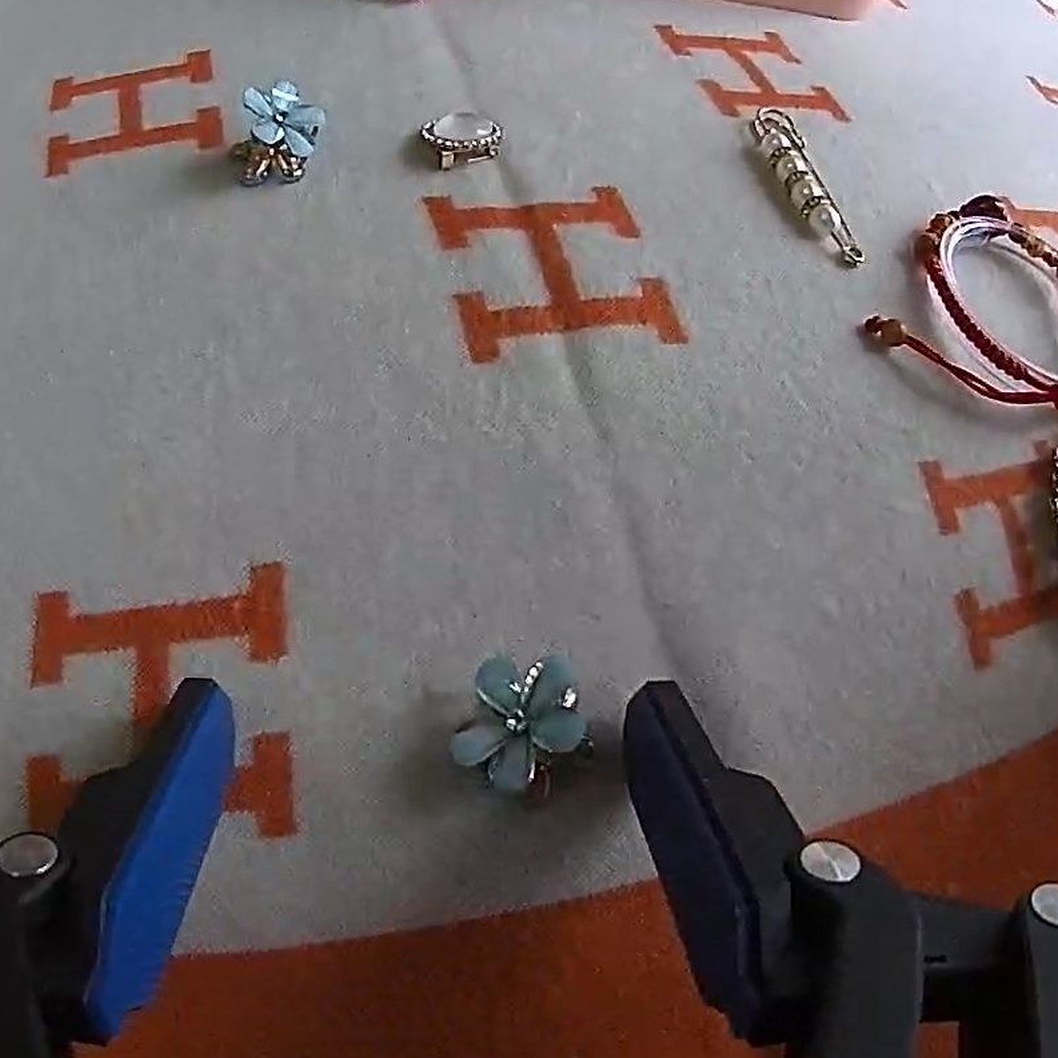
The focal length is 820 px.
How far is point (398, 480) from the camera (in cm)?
14.2
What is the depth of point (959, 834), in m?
0.116
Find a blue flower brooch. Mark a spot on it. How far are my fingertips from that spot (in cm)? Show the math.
Where the fingertips would meet: pixel (416, 706), depth ≈ 13.1 cm
Blue flower brooch: pixel (520, 727), depth ≈ 12.2 cm
Forward = object depth − fingertip depth = 12.2 − 13.1 = -0.9 cm
Right of the fingertips ≈ 1.6 cm
Down from the fingertips ≈ 0.1 cm
Distance = √(forward² + right² + down²) = √((-0.9)² + 1.6² + 0.1²) = 1.8 cm
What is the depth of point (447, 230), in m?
0.167
